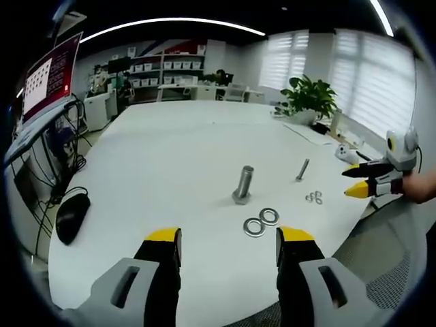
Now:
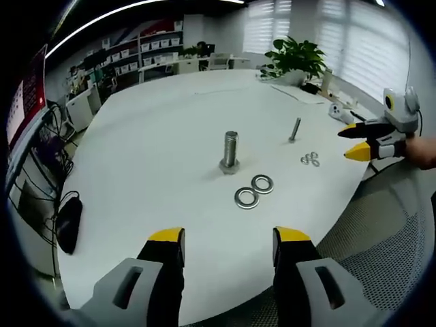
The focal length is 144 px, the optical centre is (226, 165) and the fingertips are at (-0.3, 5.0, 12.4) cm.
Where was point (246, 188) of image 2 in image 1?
[254, 219]
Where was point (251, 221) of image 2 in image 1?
[257, 248]
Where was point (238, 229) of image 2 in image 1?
[244, 254]
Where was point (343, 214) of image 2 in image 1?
[340, 248]
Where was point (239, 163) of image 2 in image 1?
[250, 196]
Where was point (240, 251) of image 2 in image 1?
[244, 272]
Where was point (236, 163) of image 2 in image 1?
[247, 195]
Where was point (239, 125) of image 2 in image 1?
[253, 159]
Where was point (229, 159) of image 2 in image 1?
[242, 190]
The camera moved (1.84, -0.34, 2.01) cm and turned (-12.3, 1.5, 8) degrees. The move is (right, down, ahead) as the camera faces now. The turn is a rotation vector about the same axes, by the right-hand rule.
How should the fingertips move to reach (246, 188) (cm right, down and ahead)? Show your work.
Same point in image 1: (254, 219)
Lens distortion: small
Corrected for the turn = (254, 219) rotated by (12.3, -1.5, -8) degrees = (254, 182)
Disparity in x = 254 − 246 = 8 px, too small to triangulate
Depth by eye ≈ 21.5 cm
Right of the camera = (x − centre x) × depth / focal length = (246 − 226) × 21.5 / 144 = 3.0 cm
Down from the camera = (y − centre y) × depth / focal length = (188 − 165) × 21.5 / 144 = 3.4 cm
Offset = (right, down, depth) − fingertips = (3.0, 3.4, 21.5) − (-0.3, 5.0, 12.4) = (3.3, -1.6, 9.1) cm
Between the fingers? no
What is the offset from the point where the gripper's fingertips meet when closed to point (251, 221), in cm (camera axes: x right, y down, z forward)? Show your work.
Same point in image 1: (257, 248)
Lens distortion: too large to triangulate
Depth by eye ≈ 17.9 cm
Right of the camera ≈ 3.3 cm
Down from the camera ≈ 7.3 cm
Offset = (right, down, depth) − fingertips = (3.3, 7.3, 17.9) − (-0.3, 5.0, 12.4) = (3.6, 2.3, 5.5) cm
Between the fingers? no
